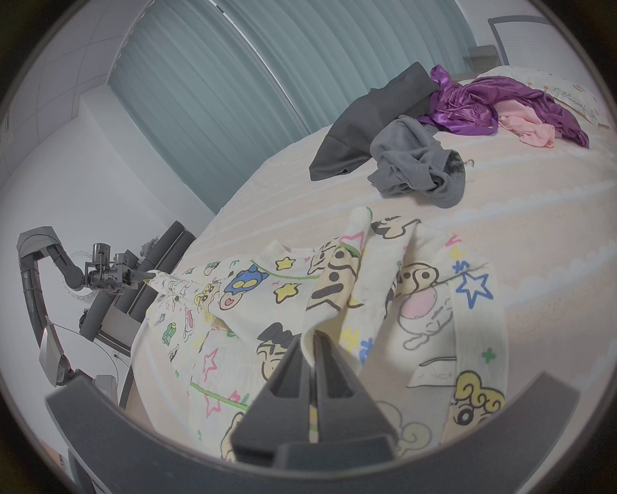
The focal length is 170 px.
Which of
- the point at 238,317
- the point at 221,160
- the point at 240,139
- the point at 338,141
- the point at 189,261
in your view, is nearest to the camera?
the point at 238,317

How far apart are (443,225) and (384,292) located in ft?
0.330

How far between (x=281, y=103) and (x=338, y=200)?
4.658ft

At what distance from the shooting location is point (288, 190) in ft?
1.272

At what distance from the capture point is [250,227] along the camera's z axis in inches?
13.68

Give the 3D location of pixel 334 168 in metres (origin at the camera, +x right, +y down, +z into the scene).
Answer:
(0.051, -0.157, 0.311)

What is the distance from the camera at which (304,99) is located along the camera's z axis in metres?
1.041

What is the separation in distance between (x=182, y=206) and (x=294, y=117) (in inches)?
67.66

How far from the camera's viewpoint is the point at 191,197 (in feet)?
6.232

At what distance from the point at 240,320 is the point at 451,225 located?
19.1 centimetres

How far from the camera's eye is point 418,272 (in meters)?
0.097

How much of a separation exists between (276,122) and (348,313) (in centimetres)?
161.7

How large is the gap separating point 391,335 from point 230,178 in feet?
6.961

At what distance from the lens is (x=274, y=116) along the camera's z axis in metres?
1.179

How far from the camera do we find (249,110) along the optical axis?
1.160m

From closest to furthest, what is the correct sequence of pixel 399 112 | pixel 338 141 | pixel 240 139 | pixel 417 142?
pixel 417 142 < pixel 399 112 < pixel 338 141 < pixel 240 139

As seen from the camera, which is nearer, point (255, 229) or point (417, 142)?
point (417, 142)

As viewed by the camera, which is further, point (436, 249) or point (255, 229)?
point (255, 229)

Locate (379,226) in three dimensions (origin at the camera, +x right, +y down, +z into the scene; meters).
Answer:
(0.047, -0.013, 0.104)

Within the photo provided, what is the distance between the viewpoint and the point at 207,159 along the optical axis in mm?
1583

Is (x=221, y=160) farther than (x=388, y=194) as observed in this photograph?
Yes

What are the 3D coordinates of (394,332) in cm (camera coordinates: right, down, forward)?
(5.6, 5.5, 9.4)

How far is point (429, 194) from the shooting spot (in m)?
0.131
